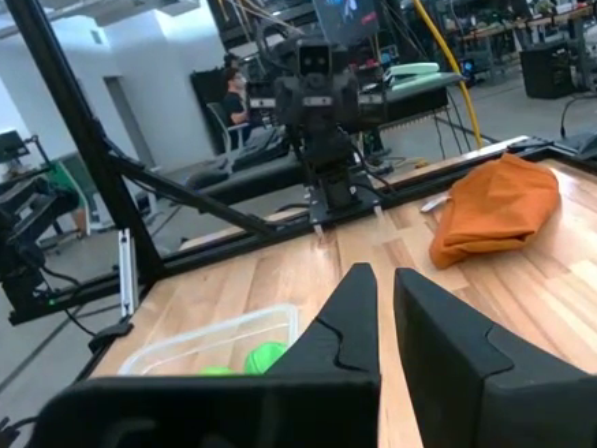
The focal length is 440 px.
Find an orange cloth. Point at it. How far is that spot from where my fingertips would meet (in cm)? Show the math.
Where the fingertips would meet: pixel (376, 285), depth: about 10.9 cm
Orange cloth: pixel (503, 201), depth: about 58.5 cm
Ahead = object depth - fingertip depth = 58.5 - 10.9 = 47.6 cm
Right of the fingertips: about 21.4 cm
Down from the fingertips: about -3.0 cm
Straight-line distance = sqrt(ahead^2 + right^2 + down^2) = sqrt(47.6^2 + 21.4^2 + (-3.0)^2) = 52.3 cm
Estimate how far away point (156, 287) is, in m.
0.76
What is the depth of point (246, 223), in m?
0.78
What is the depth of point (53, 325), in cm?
279.7
